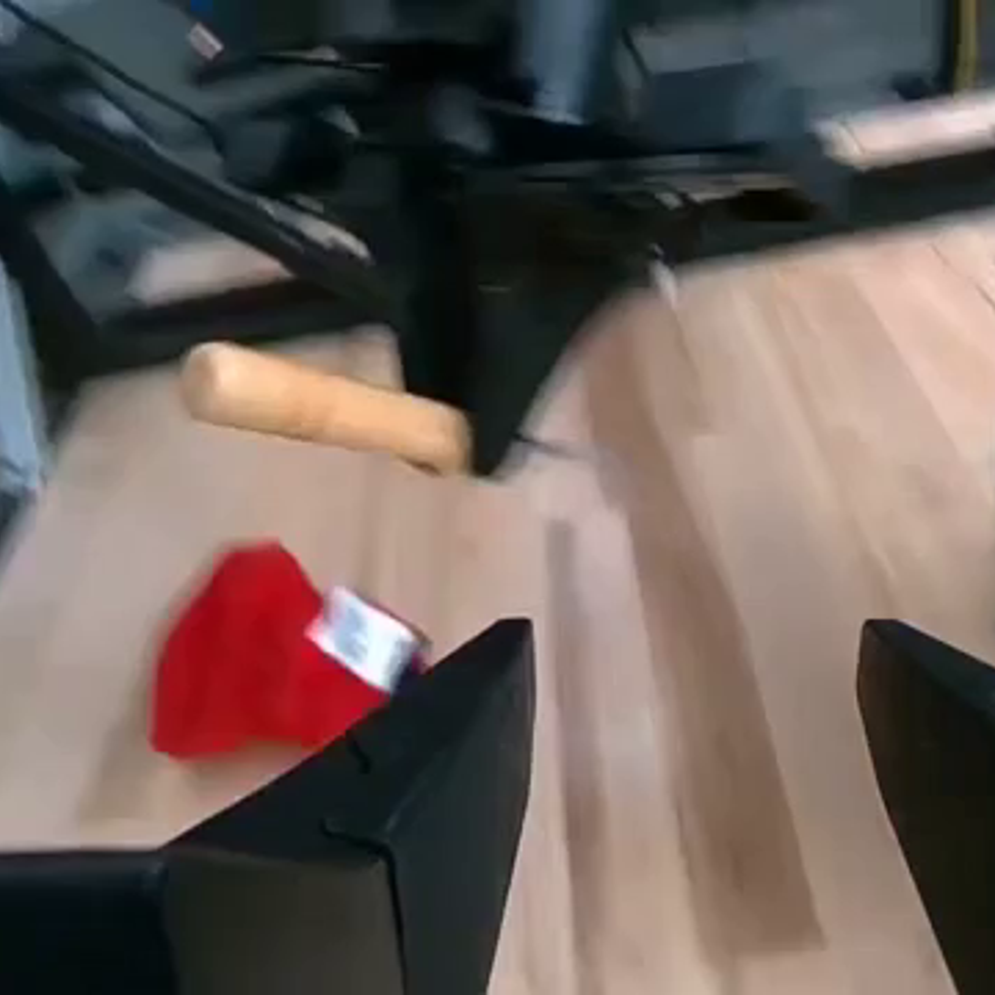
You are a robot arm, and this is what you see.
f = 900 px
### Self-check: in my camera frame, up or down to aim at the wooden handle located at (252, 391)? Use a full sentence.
To point right at the wooden handle located at (252, 391), the image-frame shift for the gripper is up.

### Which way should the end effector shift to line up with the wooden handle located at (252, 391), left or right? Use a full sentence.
With respect to the fingers, the wooden handle located at (252, 391) is located on the left.

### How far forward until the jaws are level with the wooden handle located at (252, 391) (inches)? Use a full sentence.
Along where the gripper points, the separation between its tips and the wooden handle located at (252, 391) is 3.5 in.

